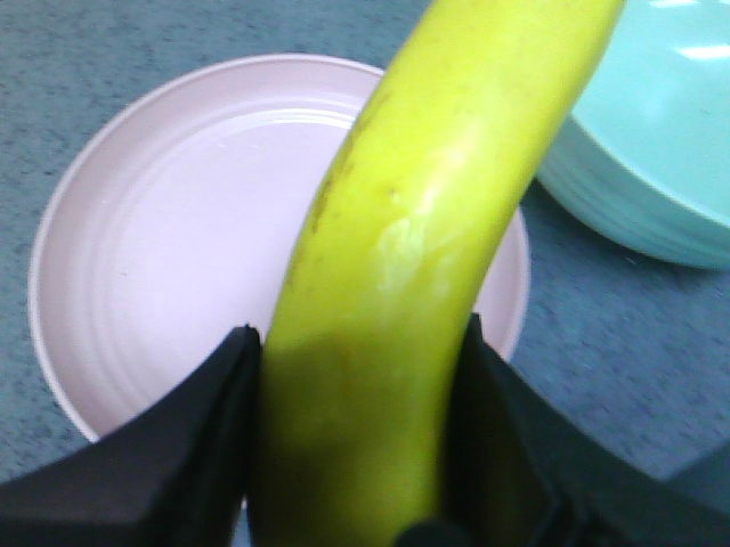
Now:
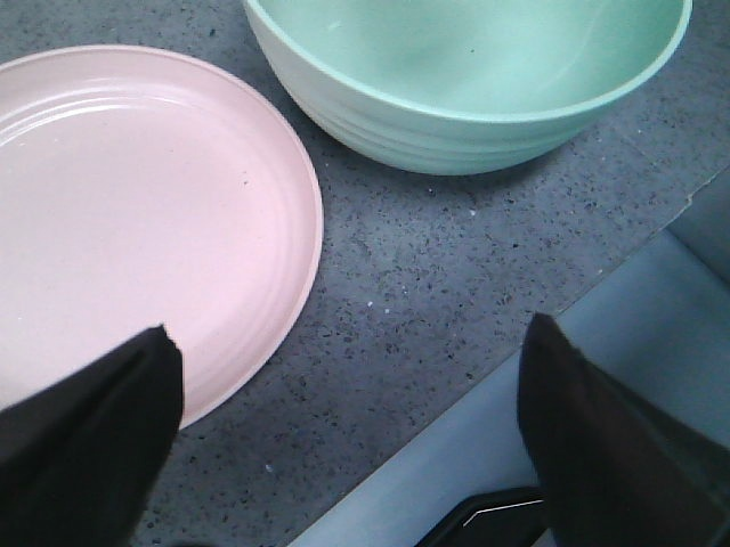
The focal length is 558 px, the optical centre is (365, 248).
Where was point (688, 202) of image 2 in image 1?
out of view
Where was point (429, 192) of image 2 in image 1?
[630, 264]
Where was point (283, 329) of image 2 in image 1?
hidden
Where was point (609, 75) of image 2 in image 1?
out of view
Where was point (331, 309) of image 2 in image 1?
hidden
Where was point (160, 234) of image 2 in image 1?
hidden
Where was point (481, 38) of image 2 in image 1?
[713, 96]
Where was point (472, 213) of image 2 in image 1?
[676, 297]
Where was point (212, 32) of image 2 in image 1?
hidden
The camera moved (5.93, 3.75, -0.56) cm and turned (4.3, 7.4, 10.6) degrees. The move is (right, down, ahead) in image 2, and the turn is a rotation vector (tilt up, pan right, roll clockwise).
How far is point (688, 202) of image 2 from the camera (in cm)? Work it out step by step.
Match in image 1: out of view, so can't triangulate
Depth by eye ~ 30.5 cm
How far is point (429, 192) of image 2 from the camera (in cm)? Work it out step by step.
Match in image 1: (630, 264)
Lens distortion: small
With the camera's turn undone = (630, 264) rotated by (-4.3, -7.4, -10.6) degrees = (549, 264)
Parallax in x = 549 - 429 = 120 px
Pixels from centre = 549 - 365 = 184 px
Depth = (focal length * move right - pixels from centre * move ahead) / parallax = (558 * 5.93 - 184 * (-0.56)) / 120 = (3308.94 - (-103.04)) / 120 = 3411.98 / 120 = 28.4 cm
